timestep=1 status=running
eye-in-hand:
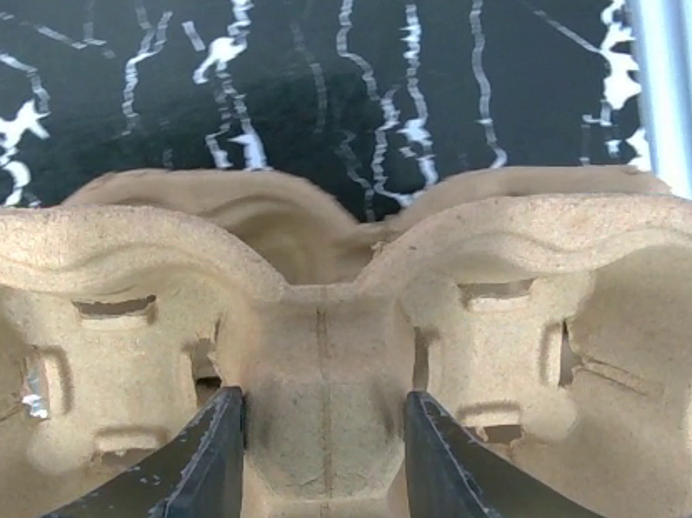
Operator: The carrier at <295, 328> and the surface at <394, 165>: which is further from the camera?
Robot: the surface at <394, 165>
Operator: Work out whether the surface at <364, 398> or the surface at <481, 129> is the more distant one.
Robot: the surface at <481, 129>
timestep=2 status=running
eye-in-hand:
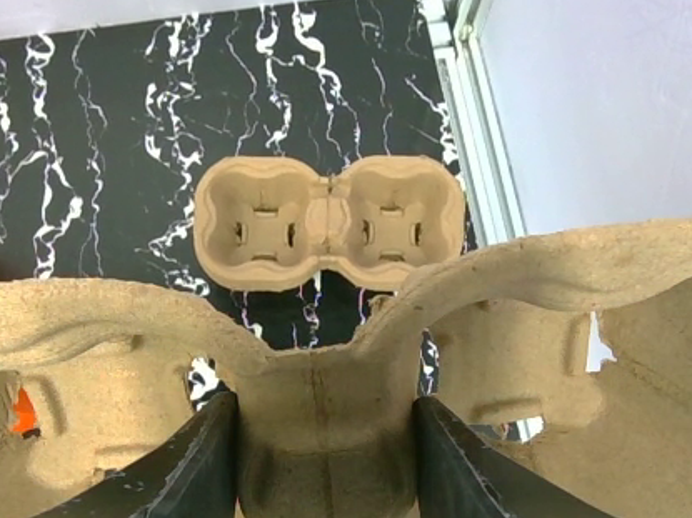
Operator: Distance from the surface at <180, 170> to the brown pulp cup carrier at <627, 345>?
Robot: 19.9 inches
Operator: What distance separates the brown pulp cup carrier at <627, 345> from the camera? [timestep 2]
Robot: 6.5 inches
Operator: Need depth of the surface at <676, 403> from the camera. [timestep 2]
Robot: 6.1 inches
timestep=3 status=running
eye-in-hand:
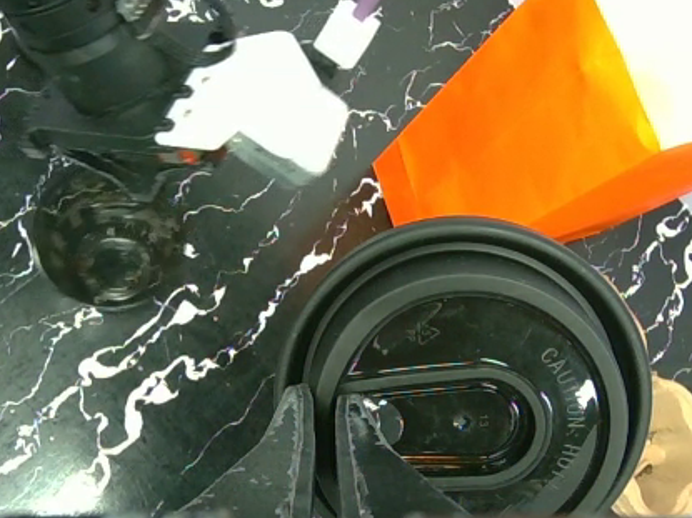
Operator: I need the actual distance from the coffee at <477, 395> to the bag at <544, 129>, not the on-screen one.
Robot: 10.3 inches
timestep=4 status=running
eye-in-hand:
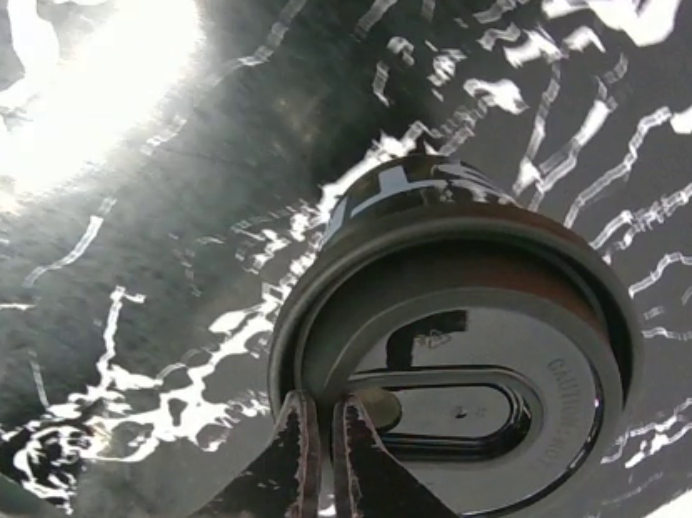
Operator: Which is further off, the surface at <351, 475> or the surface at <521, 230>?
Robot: the surface at <521, 230>
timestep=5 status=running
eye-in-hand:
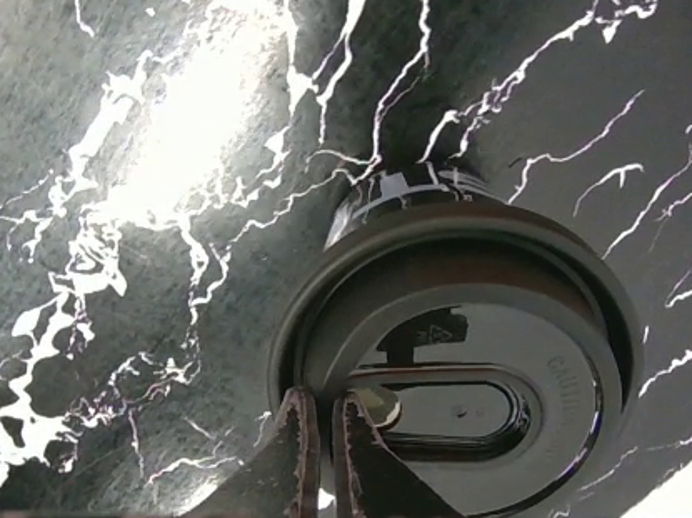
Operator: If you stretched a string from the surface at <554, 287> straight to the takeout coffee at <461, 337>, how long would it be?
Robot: 0.9 inches
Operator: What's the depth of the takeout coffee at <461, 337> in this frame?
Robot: 5.4 inches
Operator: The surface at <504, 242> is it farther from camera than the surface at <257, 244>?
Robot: no
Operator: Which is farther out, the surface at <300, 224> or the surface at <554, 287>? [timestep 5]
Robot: the surface at <300, 224>
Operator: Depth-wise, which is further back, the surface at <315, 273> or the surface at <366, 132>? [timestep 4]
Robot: the surface at <366, 132>
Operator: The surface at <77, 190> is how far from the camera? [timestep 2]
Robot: 23.5 inches
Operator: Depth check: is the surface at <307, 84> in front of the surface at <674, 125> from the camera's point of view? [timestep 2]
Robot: no
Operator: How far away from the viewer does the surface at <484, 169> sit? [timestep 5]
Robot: 9.2 inches
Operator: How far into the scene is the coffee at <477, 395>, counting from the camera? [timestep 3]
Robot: 5.7 inches
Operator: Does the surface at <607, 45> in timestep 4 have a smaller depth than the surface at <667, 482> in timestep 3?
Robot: yes
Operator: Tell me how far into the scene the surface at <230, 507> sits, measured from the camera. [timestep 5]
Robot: 3.1 inches
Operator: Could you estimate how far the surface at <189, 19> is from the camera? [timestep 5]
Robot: 8.4 inches
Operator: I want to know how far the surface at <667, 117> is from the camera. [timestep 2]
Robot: 15.9 inches
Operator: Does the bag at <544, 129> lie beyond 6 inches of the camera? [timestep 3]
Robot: yes
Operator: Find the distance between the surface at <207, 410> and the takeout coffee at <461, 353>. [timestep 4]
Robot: 7.7 inches
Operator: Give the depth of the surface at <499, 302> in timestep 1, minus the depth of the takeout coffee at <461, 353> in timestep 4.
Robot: 1.2 inches
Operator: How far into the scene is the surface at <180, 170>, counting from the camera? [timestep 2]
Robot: 23.9 inches
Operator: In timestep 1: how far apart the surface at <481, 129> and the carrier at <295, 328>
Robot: 6.3 inches
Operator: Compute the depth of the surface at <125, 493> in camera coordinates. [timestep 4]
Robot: 12.6 inches
